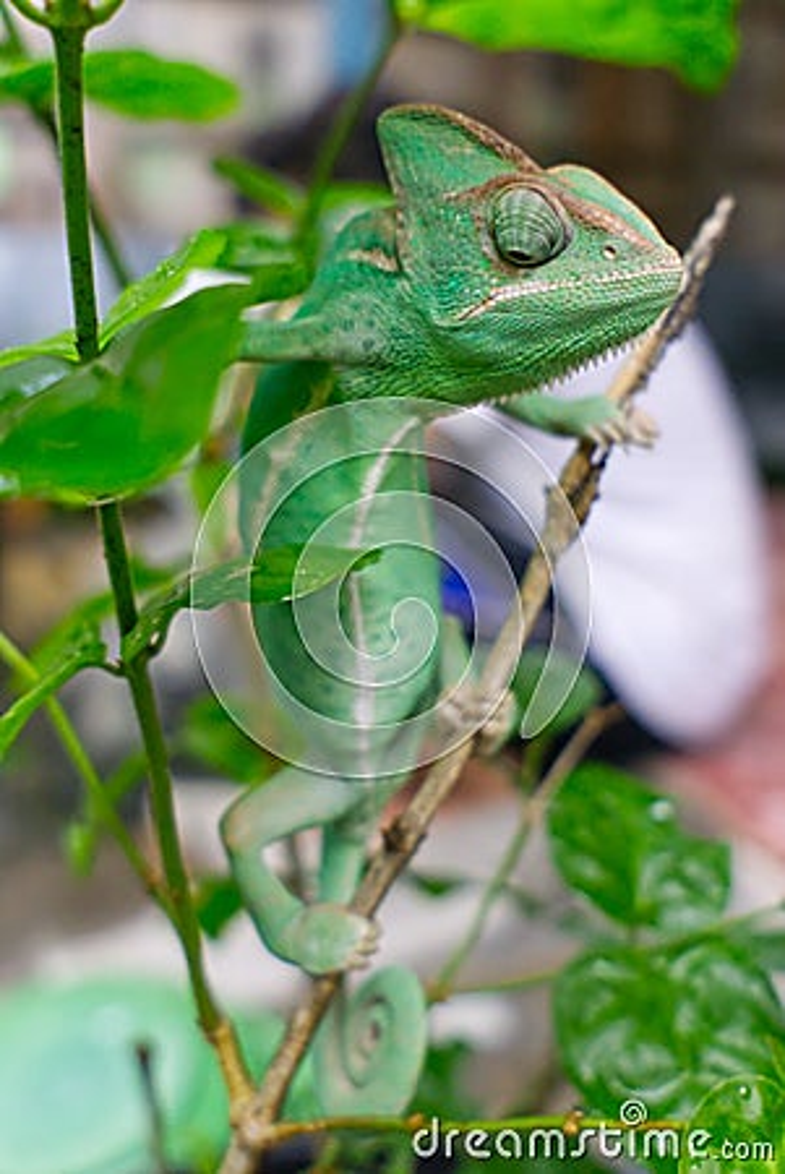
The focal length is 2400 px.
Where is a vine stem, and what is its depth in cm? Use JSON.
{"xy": [123, 567], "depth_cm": 46.6}
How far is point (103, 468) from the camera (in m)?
0.409
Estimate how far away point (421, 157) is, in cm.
49.2
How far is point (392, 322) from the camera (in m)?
0.504
